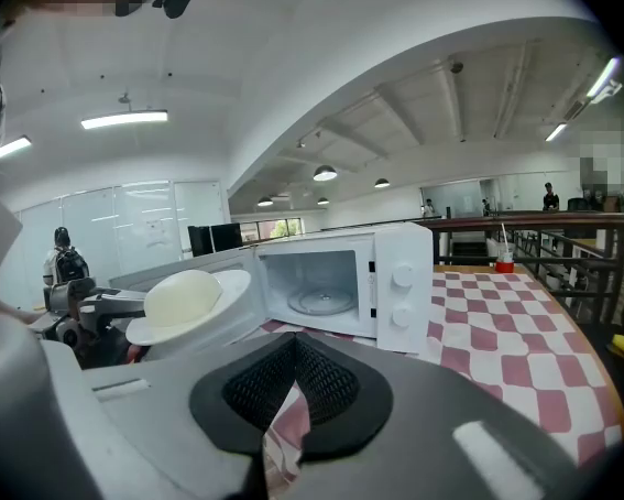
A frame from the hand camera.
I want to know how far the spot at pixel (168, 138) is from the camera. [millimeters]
2165mm, roughly.

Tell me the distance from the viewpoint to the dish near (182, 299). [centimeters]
Depth: 12.4cm.

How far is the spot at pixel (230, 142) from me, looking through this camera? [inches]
Its depth is about 108.2in.

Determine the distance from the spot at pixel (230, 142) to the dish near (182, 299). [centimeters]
Close to 373.5cm.

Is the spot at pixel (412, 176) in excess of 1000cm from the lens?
no

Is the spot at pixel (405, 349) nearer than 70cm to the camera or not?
yes

